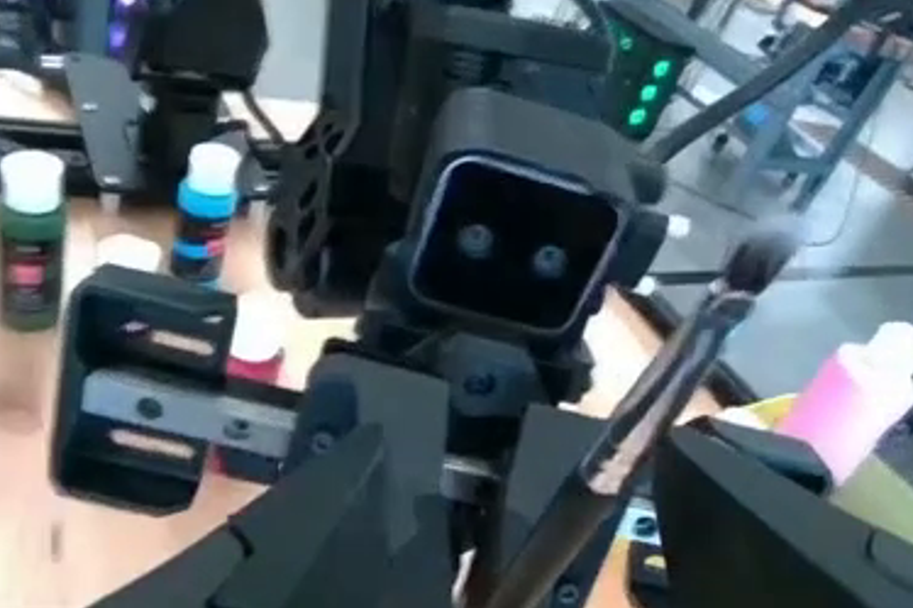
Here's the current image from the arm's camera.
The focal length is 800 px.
fingertip-to-thin dark-handled paintbrush located at (643, 418) distance:
1 inch.
